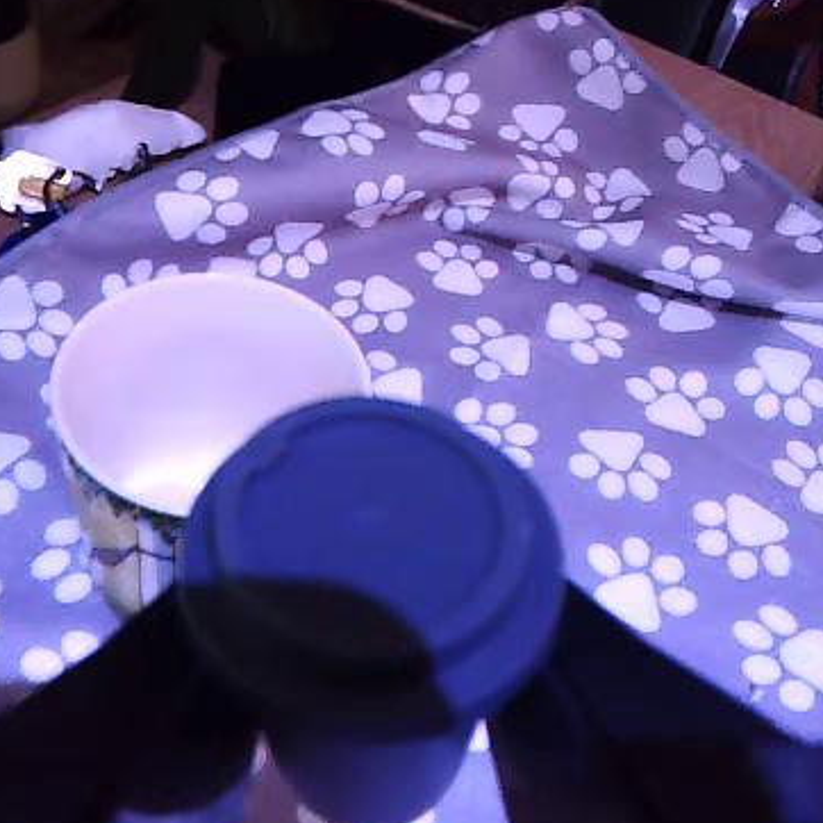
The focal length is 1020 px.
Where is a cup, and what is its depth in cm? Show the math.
Position in the image: (369, 589)
Edge pixels: (210, 484), (503, 704)
Span in pixels = √((503 − 210)² + (704 − 484)²) = 366 px
Physical span ≈ 3.3 cm
Depth = focal length × physical span / span in pixels = 1020 × 3.3 / 366 = 9.2 cm
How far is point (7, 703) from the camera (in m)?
0.277
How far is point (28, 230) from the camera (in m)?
0.382
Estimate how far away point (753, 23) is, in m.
1.293
